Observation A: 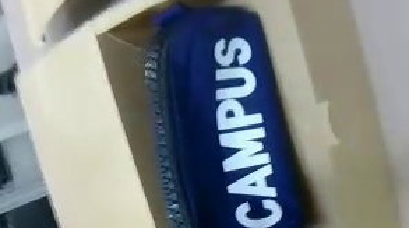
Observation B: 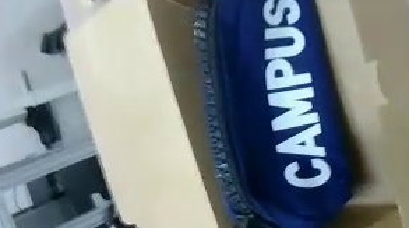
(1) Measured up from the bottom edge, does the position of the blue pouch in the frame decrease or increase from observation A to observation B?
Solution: Increase.
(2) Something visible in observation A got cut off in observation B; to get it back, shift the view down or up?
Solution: Up.
